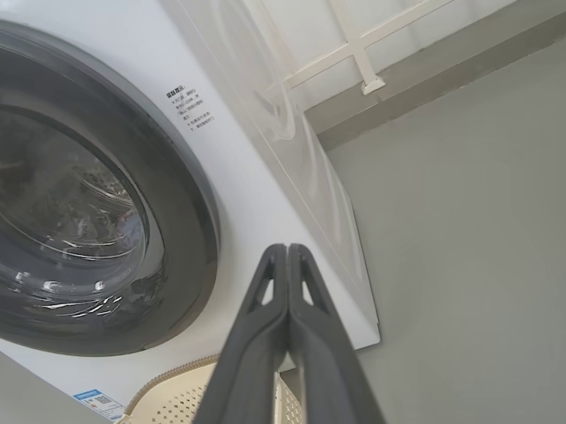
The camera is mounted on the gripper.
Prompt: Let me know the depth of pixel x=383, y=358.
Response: 23.7 inches

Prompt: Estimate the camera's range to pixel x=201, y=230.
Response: 16.7 inches

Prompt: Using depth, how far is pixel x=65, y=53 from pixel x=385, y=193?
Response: 29.6 inches

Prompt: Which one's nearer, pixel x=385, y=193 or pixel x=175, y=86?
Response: pixel x=175, y=86

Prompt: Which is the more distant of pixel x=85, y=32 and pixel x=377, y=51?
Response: pixel x=377, y=51

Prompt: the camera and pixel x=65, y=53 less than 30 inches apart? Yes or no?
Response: yes

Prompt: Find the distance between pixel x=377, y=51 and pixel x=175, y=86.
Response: 43.9 inches

